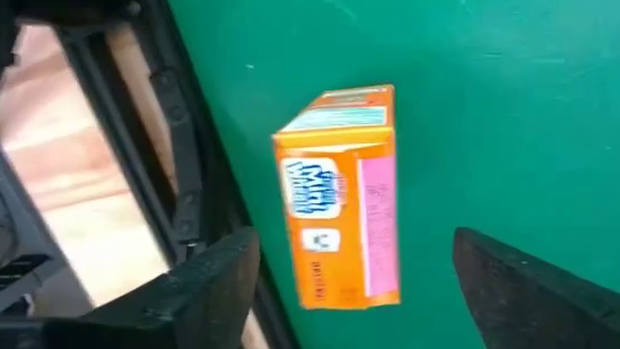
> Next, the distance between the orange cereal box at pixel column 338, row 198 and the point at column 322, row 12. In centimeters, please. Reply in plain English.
The real-world distance between the orange cereal box at pixel column 338, row 198 and the point at column 322, row 12 is approximately 14.1 cm.
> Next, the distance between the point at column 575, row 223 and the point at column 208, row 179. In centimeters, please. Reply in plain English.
The real-world distance between the point at column 575, row 223 and the point at column 208, row 179 is approximately 24.6 cm.
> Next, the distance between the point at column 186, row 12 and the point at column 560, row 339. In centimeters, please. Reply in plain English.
The real-world distance between the point at column 186, row 12 and the point at column 560, row 339 is approximately 24.4 cm.
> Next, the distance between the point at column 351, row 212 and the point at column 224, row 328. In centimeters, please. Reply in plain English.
The real-world distance between the point at column 351, row 212 and the point at column 224, row 328 is approximately 5.8 cm.
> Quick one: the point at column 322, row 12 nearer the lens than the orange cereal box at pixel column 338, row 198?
Nope.
